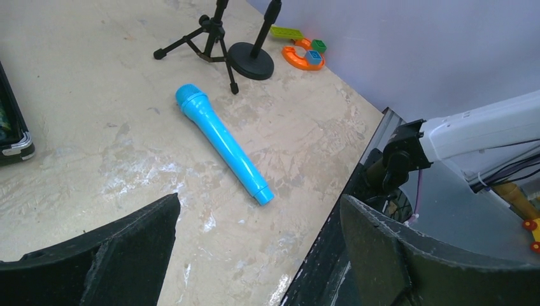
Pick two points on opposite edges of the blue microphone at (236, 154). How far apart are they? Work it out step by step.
Actual size ~ 23.0 cm
Edge pixels: (181, 87), (272, 198)
Size in the image = sqrt((272 - 181)**2 + (198 - 87)**2) = 144 px
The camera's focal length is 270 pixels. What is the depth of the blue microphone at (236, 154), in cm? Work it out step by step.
Distance from the camera = focal length * actual size / size in the image = 270 * 23.0 / 144 = 43.1 cm
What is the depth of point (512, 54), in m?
0.566
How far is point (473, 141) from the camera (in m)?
0.394
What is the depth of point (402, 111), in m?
0.750
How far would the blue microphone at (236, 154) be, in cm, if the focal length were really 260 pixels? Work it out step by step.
Distance from the camera = focal length * actual size / size in the image = 260 * 23.0 / 144 = 41.5 cm
